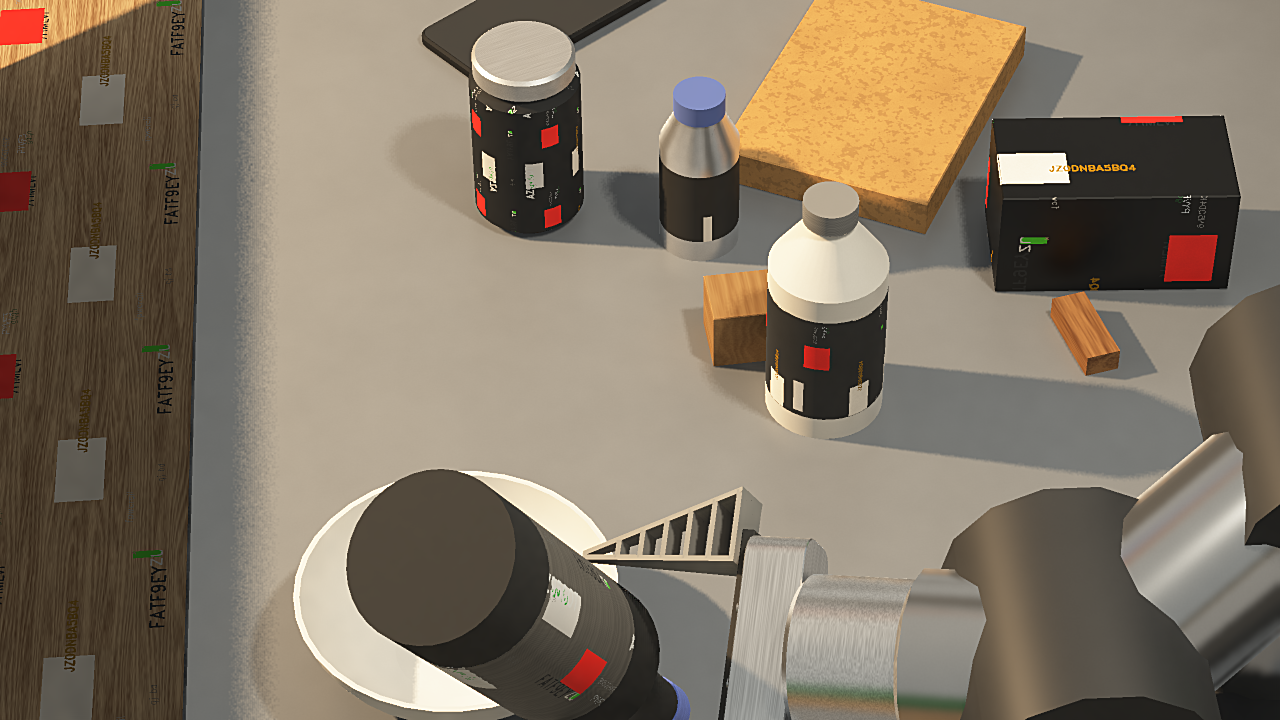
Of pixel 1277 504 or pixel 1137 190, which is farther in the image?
pixel 1137 190

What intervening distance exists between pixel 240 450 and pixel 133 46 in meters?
1.292

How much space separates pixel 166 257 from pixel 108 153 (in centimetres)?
15.3

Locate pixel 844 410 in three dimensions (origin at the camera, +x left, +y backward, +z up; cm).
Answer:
(-11.3, -186.2, -2.8)

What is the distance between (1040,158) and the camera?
6.349ft

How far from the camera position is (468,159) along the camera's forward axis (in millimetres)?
2051

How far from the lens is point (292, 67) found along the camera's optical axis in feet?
6.945

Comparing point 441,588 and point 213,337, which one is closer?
point 441,588

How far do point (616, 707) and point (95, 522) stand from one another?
120.2cm

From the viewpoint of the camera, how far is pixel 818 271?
1.802 m

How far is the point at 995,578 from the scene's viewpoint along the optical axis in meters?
1.441

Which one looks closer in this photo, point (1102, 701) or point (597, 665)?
point (1102, 701)

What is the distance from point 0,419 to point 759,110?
0.941 meters

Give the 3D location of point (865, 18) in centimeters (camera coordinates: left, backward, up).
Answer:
(-14.1, -210.8, 21.3)

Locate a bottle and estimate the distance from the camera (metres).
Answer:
(504, 604), 1.395 metres

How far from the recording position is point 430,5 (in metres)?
2.161

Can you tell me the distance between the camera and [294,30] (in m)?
2.144

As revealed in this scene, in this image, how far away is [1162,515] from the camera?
1.441m
